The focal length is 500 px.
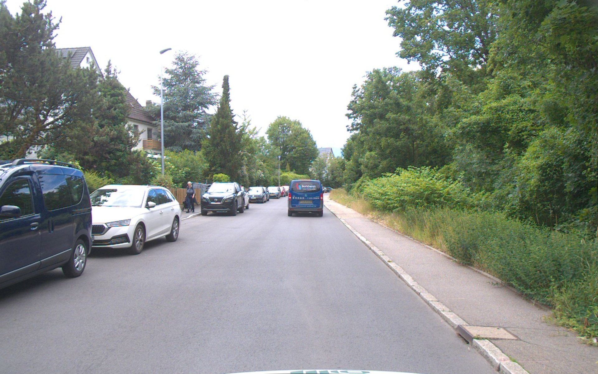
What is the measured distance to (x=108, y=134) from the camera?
2390 centimetres

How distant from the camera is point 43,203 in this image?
7.14 m

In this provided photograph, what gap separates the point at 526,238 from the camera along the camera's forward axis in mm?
8268

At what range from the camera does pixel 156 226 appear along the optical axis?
39.9 ft

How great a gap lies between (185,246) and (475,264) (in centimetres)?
716

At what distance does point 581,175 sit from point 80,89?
43.3 feet

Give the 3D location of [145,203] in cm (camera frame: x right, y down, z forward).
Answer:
(-372, 44, 1180)

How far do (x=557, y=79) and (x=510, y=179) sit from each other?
6462 millimetres

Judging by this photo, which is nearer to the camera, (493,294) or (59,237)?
(493,294)

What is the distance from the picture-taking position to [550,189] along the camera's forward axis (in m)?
12.2

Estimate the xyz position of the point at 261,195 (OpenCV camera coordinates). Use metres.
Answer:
(-3.84, 0.99, 45.72)

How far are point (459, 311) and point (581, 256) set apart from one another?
182 centimetres

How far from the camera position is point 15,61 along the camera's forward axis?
11.2 meters

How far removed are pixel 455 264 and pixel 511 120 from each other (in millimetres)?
8131

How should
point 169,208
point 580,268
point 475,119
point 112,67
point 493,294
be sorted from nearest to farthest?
1. point 580,268
2. point 493,294
3. point 169,208
4. point 475,119
5. point 112,67

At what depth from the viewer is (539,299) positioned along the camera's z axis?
21.5 feet

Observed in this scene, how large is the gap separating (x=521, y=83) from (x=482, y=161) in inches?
149

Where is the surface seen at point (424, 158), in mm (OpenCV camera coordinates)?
(9686, -1958, 40471)

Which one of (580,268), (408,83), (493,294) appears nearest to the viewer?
(580,268)

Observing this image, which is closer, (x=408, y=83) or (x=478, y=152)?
(x=478, y=152)

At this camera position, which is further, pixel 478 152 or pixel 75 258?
pixel 478 152

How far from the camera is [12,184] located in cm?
648

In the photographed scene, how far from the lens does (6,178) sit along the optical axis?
6.53 m
